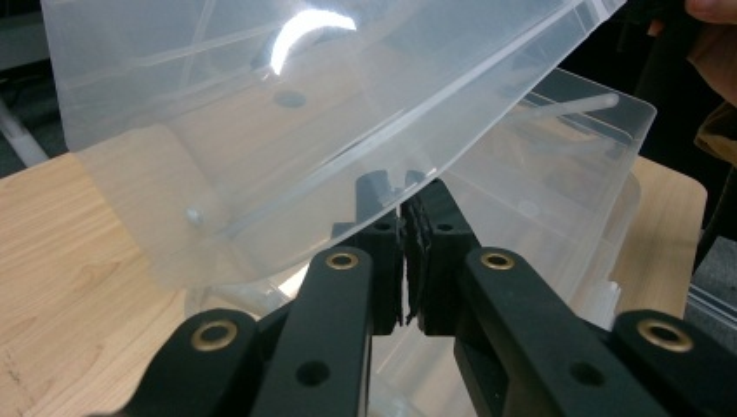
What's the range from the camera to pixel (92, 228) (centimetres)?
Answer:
~35.6cm
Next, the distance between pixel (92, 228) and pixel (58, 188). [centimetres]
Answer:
~7.8cm
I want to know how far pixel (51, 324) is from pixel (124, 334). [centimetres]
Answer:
~5.8cm
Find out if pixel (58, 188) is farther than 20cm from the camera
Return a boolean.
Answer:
true
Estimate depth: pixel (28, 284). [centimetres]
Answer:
~31.2cm
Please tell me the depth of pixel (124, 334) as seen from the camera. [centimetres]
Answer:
~29.0cm
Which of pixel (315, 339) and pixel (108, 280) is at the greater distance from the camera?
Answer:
pixel (108, 280)
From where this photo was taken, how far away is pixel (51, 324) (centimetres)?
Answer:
~29.1cm
